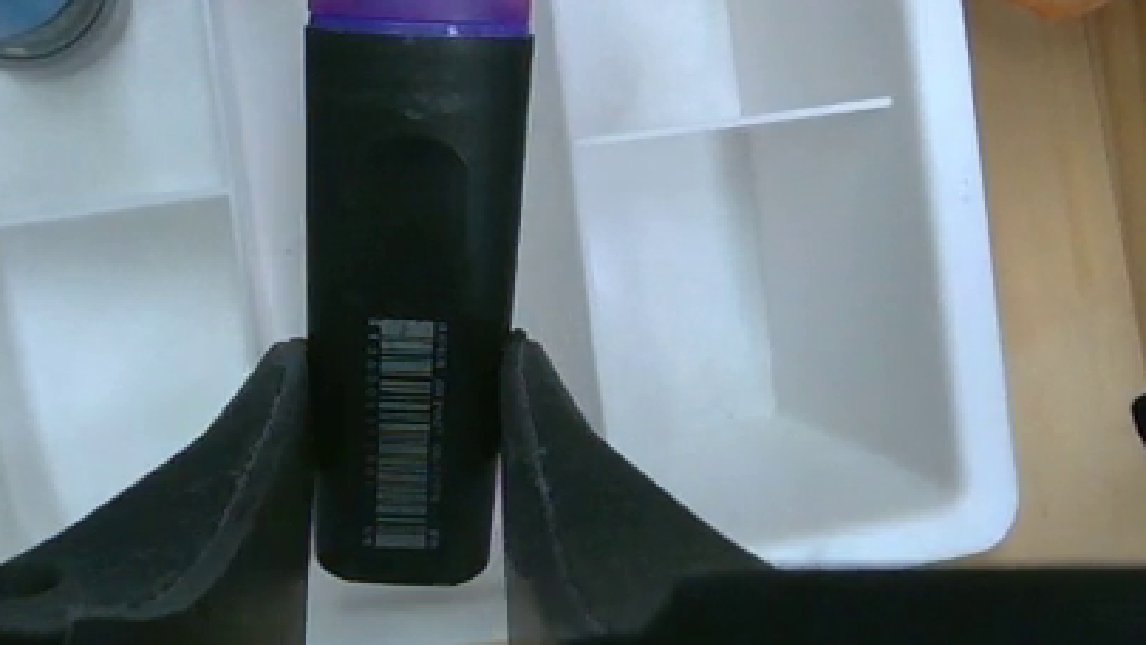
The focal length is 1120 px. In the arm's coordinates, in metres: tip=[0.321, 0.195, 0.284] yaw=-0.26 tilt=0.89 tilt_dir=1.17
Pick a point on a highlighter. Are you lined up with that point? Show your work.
Highlighter: pixel (423, 244)
Where the gripper would land, going straight down: (412, 367)
Offset right in the image ~ -0.001 m
Offset up in the image ~ 0.016 m
Image right, in the arm's axes = (cos(yaw), sin(yaw)) = (cos(-0.26), sin(-0.26)) = (0.966, -0.257)
Image up, in the arm's axes = (-sin(yaw), cos(yaw)) = (0.257, 0.966)
Move = offset right * image right + offset up * image up = -0.001 * (0.966, -0.257) + 0.016 * (0.257, 0.966) = (0.003, 0.016) m
Target = tip + move = (0.321, 0.195) + (0.003, 0.016) = (0.324, 0.211) m
Distance to move = sqrt(0.003**2 + 0.016**2) = 0.016 m
Lined up (within 0.02 m)? 0.016 < 0.02, so yes
